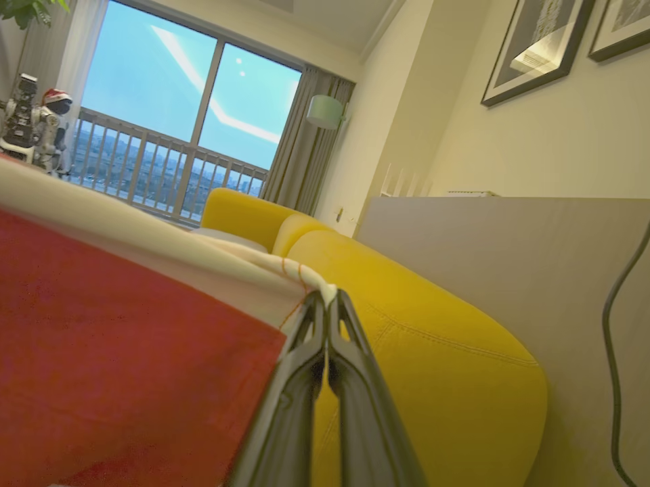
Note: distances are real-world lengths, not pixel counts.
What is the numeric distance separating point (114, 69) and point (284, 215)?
251.4cm

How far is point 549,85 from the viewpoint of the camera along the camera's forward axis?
1.09 m

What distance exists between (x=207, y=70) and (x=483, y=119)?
316.1cm

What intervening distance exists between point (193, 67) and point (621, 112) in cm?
378.0

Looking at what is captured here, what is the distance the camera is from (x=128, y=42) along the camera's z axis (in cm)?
345.3

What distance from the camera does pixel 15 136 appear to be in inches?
86.77

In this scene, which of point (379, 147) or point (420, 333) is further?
point (379, 147)

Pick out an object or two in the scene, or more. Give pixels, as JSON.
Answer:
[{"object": "garment", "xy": [58, 325]}]

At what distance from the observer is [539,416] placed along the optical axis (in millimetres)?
382

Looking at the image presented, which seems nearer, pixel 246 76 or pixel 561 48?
pixel 561 48

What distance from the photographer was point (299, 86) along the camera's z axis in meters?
3.58

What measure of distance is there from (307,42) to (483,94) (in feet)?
8.69

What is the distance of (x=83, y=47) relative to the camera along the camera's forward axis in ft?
10.66

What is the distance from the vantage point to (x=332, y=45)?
3.58 metres

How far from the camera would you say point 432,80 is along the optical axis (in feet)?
5.44

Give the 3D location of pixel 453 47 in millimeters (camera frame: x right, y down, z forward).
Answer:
(610, -930, 1656)

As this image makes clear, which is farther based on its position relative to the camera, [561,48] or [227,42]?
[227,42]

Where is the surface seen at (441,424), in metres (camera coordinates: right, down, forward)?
(0.133, 0.207, 0.366)
